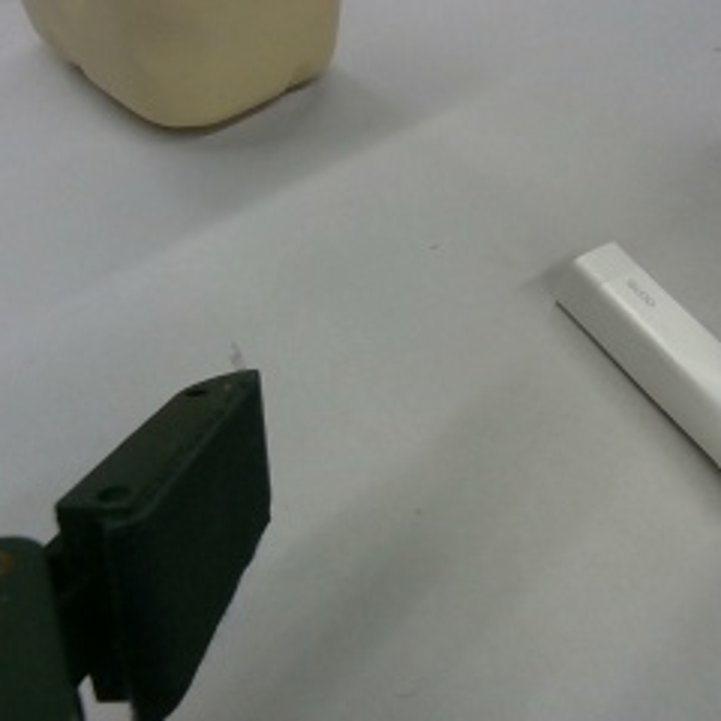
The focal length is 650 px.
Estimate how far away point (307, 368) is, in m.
0.18
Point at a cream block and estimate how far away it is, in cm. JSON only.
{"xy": [187, 52], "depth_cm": 18.8}
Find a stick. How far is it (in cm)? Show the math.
Pixel: (659, 349)
Endpoints: (641, 389), (703, 329)
Size in pixels = √((703 - 641)² + (389 - 329)²) = 86 px
Real size ≈ 2.5 cm
Distance from the camera = focal length × real size / size in pixels = 650 × 2.5 / 86 = 18.9 cm
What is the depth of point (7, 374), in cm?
15.9
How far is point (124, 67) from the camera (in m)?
0.20
